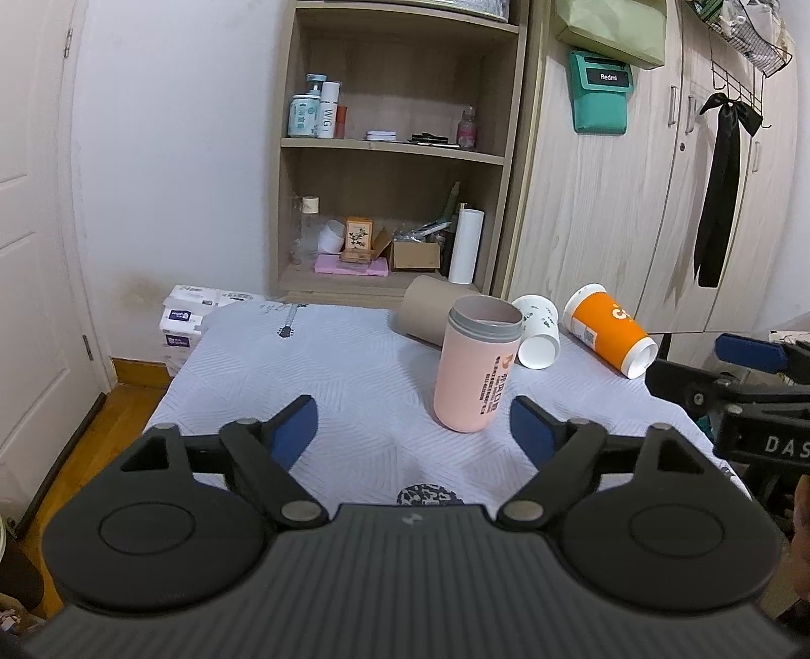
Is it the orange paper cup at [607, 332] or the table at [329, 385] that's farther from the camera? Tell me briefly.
The orange paper cup.
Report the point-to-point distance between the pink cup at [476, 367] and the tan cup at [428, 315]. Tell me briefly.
Close to 157 millimetres.
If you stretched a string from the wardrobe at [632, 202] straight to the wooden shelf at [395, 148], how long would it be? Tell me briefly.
About 537 millimetres apart.
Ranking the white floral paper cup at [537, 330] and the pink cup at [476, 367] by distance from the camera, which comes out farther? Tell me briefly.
The white floral paper cup is further away.
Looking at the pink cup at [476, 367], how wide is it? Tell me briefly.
The pink cup at [476, 367]: about 59 millimetres.
